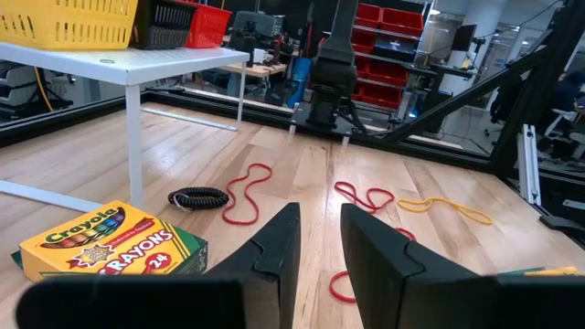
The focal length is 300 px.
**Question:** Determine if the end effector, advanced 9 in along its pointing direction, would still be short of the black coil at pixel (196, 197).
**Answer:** No.

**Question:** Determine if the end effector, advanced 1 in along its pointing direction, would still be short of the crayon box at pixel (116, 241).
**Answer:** Yes.

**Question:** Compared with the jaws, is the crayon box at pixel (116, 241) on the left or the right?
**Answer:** Left.

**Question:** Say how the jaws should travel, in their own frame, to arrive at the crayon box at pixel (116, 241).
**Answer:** 136 mm to the left, 65 mm down and 80 mm forward.

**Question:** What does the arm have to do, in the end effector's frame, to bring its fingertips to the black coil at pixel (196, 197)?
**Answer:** 112 mm to the left, 77 mm down and 176 mm forward.

